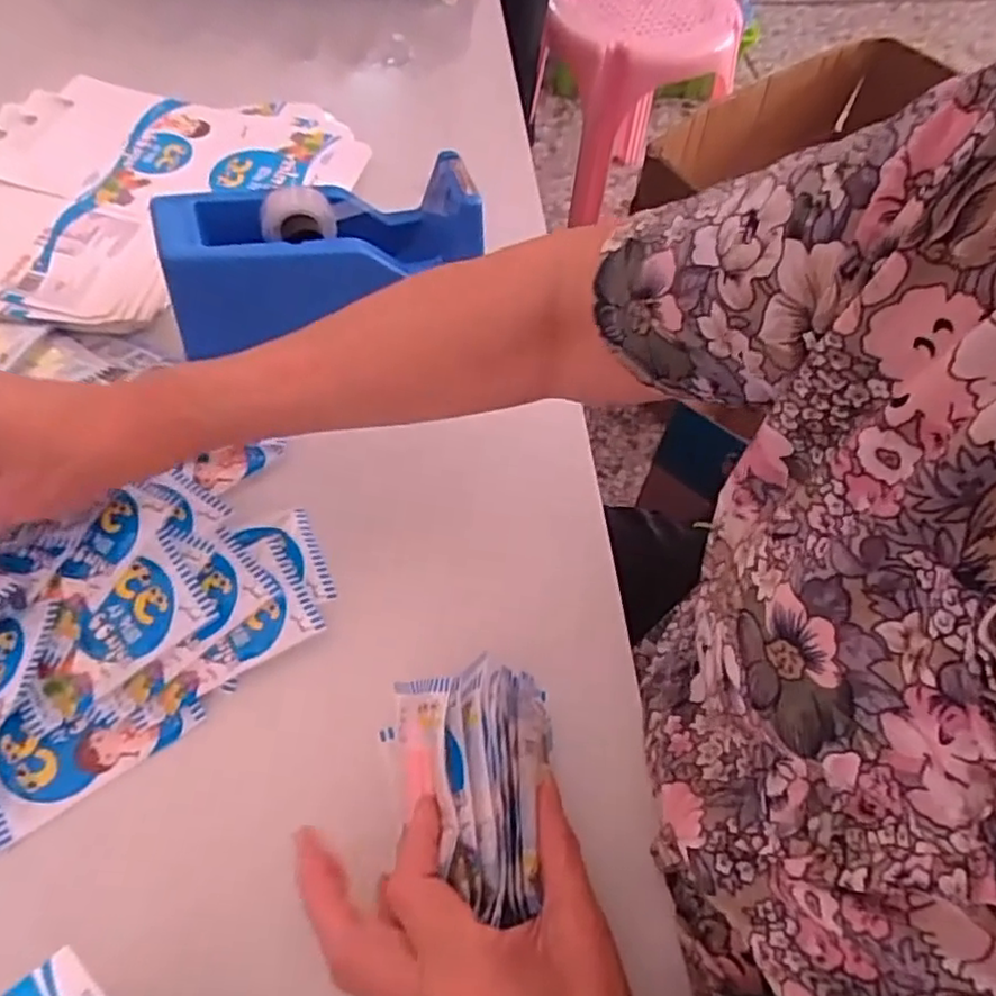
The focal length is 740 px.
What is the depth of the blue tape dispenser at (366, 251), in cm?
47.6
